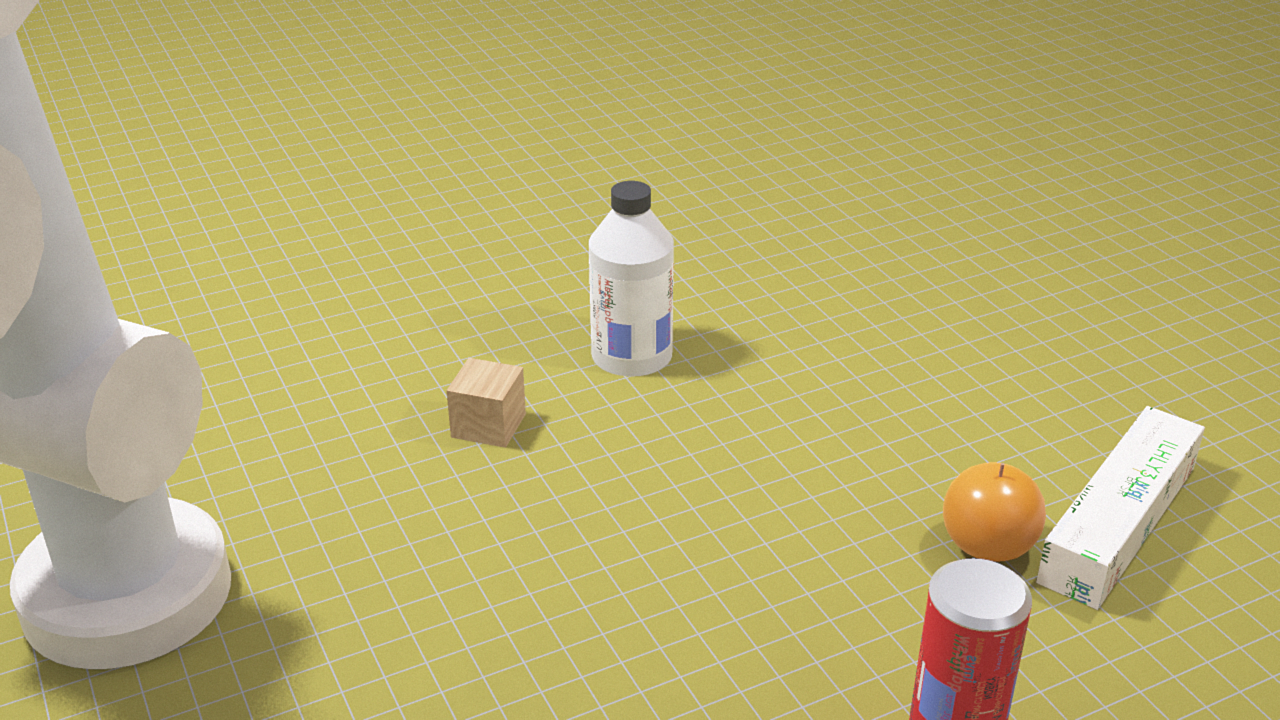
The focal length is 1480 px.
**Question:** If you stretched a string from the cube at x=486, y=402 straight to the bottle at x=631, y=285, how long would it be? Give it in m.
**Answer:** 0.143 m

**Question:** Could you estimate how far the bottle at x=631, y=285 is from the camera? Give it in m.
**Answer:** 1.108 m

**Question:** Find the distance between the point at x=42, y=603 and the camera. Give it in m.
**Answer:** 0.902 m

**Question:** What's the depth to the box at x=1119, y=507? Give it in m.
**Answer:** 0.967 m

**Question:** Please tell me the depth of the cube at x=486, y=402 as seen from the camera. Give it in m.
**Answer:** 1.064 m

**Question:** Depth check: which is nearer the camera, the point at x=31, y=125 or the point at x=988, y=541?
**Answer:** the point at x=31, y=125

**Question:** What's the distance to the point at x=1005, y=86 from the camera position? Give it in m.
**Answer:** 1.595 m

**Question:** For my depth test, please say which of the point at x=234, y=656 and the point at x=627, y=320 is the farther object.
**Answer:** the point at x=627, y=320

